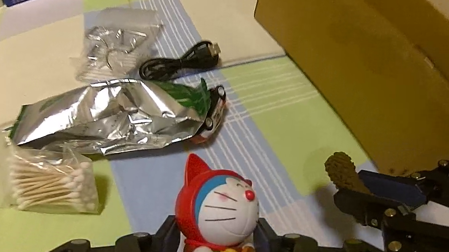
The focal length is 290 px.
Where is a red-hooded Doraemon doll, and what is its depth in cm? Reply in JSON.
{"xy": [216, 204], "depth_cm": 12.8}
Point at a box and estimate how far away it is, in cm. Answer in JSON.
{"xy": [408, 84], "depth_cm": 20.1}
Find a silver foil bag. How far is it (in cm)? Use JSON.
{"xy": [123, 115], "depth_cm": 22.5}
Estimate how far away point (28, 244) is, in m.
0.18
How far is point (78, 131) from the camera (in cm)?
21.1
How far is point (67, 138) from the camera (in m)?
0.21
